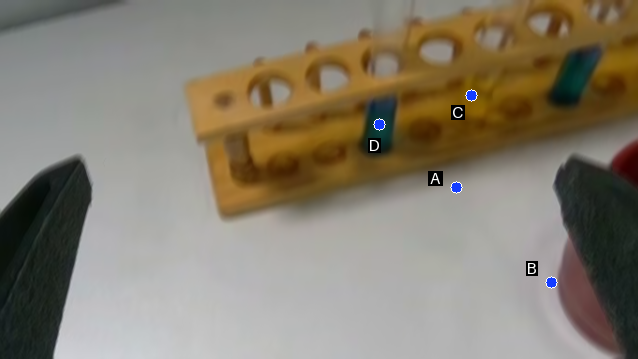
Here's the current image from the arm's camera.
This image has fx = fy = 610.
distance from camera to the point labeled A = 14.5 in.
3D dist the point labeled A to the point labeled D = 2.5 in.
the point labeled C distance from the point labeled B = 4.4 in.
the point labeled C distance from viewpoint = 14.0 in.
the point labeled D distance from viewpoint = 13.6 in.
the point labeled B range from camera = 13.1 in.
